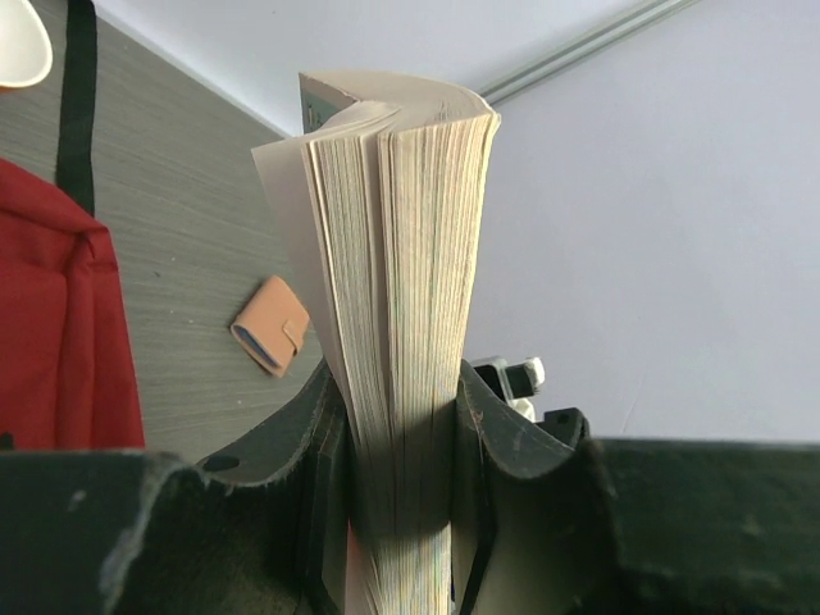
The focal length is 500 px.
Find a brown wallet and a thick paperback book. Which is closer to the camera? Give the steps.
Brown wallet: pixel (270, 326), depth ≈ 54.6 cm
Thick paperback book: pixel (404, 256), depth ≈ 8.8 cm
Depths: 8.8 < 54.6
Closer: thick paperback book
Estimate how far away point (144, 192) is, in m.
0.477
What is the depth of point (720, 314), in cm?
69.4
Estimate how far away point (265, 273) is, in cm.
60.9
